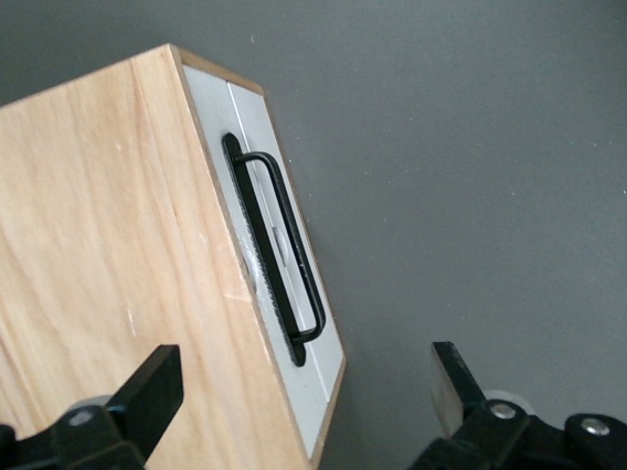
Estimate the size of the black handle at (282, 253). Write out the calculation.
Real size ~ 16.6 cm
Opposite edges: (250, 152), (311, 340)
Size in pixels = sqrt((311 - 250)**2 + (340 - 152)**2) = 198 px
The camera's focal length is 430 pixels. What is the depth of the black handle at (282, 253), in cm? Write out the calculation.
Distance = focal length * real size / size in pixels = 430 * 16.6 / 198 = 36.1 cm
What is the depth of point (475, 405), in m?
0.11
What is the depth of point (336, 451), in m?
0.55
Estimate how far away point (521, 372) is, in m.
0.50
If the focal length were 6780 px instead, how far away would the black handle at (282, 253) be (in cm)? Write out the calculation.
Distance = focal length * real size / size in pixels = 6780 * 16.6 / 198 = 568.4 cm
